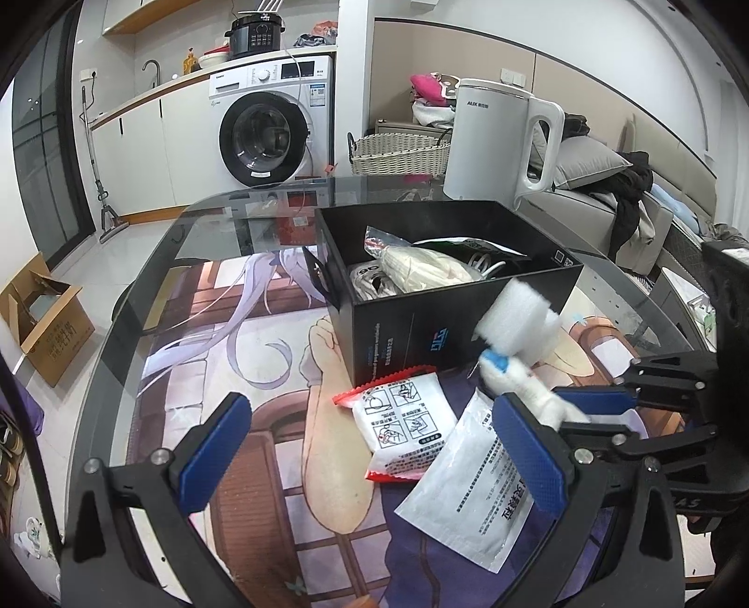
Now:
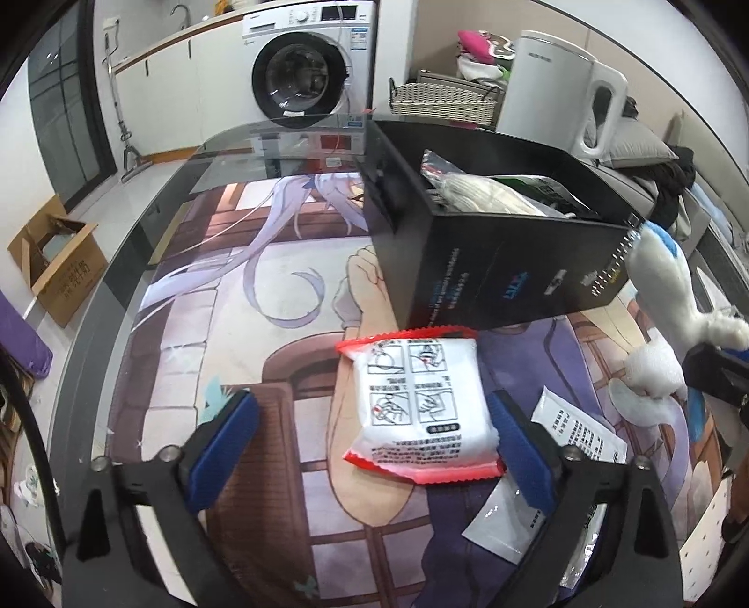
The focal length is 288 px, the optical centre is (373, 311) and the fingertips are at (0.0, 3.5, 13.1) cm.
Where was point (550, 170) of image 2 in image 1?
[483, 224]
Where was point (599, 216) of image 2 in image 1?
[528, 257]
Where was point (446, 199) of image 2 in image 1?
[384, 272]
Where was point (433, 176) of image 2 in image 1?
[375, 249]
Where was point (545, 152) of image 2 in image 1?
[476, 209]
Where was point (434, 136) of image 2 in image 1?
[371, 214]
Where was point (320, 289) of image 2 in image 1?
[289, 356]
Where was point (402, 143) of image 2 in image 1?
[341, 229]
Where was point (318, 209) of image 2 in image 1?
[283, 285]
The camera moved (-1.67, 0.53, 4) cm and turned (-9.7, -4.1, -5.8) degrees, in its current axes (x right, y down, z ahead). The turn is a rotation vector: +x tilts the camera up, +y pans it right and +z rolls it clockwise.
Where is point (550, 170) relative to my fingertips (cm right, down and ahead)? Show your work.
In image 1: (483, 224)
Lens distortion: too large to triangulate
Depth by eye: about 19.5 cm
Right of the camera: about 15.5 cm
Down from the camera: about -12.4 cm
Offset = (right, down, depth) - fingertips = (15.5, -12.4, 19.5) - (0.0, 3.5, 13.1) = (15.5, -15.9, 6.4) cm
Is that point where the fingertips would close? no
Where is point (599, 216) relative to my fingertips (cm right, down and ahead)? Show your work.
In image 1: (528, 257)
Lens distortion: too large to triangulate
Depth by eye: about 16.1 cm
Right of the camera: about 17.4 cm
Down from the camera: about -7.3 cm
Offset = (right, down, depth) - fingertips = (17.4, -7.3, 16.1) - (0.0, 3.5, 13.1) = (17.4, -10.8, 3.0) cm
Is that point where the fingertips would close? no
